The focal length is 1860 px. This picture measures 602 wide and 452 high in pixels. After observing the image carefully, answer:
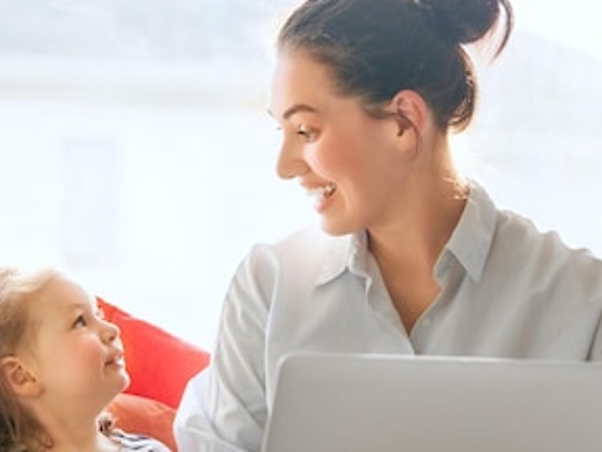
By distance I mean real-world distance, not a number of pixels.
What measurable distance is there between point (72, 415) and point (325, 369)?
0.80 meters

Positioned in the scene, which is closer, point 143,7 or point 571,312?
point 571,312

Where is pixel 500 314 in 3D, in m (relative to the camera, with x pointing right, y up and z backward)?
(0.23, -0.10, -2.17)

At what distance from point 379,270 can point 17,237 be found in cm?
101

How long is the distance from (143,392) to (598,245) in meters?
1.18

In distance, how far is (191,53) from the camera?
3194 millimetres

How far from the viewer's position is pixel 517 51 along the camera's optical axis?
3.42m

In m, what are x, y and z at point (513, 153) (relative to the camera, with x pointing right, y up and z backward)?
(0.38, 0.13, -3.41)

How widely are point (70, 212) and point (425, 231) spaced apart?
1.01 metres

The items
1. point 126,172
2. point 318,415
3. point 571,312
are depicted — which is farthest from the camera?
point 126,172

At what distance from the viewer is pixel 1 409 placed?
7.77 feet

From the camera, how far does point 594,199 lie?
345 cm

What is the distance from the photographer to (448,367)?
1659 millimetres

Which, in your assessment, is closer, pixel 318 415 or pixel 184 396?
pixel 318 415

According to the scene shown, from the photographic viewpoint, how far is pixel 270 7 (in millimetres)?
3246

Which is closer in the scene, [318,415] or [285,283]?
[318,415]

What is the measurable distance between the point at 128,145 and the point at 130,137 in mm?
14

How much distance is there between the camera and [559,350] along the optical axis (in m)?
2.14

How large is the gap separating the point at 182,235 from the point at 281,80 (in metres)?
0.98

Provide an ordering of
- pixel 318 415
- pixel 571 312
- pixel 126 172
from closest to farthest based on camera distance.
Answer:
pixel 318 415, pixel 571 312, pixel 126 172

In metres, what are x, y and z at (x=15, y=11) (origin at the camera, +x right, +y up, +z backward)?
(-0.47, 0.36, -3.09)

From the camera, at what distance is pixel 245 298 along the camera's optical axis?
2248 mm

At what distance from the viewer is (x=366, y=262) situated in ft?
7.29
